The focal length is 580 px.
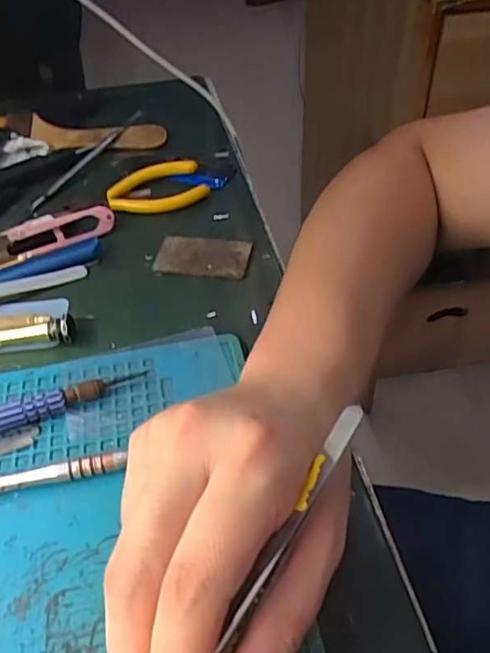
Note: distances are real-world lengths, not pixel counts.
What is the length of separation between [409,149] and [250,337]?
158mm

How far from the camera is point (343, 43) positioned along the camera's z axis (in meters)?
0.893

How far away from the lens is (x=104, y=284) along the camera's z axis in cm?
36.5

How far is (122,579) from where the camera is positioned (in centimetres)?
16.5

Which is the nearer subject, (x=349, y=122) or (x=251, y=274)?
(x=251, y=274)

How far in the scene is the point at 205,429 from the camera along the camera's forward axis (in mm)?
182

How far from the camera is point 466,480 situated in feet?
3.961

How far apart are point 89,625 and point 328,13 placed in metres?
0.979

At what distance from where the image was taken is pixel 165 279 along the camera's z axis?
36.5 cm

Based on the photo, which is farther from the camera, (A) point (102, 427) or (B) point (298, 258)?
(B) point (298, 258)

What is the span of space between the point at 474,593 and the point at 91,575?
33.0 cm

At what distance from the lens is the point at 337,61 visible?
36.13 inches

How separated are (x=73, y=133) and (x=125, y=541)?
0.393 meters

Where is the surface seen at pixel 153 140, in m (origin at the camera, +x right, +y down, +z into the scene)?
(-0.075, -0.154, 0.482)

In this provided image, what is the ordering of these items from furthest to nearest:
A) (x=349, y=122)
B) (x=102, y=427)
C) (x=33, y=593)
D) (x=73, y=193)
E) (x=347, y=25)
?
(x=349, y=122)
(x=347, y=25)
(x=73, y=193)
(x=102, y=427)
(x=33, y=593)

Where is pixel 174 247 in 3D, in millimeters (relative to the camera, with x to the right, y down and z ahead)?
(-46, -52, 379)

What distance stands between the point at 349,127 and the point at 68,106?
629 mm

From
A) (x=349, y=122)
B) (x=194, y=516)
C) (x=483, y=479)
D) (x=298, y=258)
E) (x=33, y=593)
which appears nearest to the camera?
(x=194, y=516)

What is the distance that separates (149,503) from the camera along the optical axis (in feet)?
0.569

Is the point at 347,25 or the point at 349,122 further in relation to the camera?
the point at 349,122

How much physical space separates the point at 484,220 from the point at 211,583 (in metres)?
0.295

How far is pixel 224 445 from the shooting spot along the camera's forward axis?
0.583 feet

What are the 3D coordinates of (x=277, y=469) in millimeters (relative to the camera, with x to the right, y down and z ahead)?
(10, 43, 173)
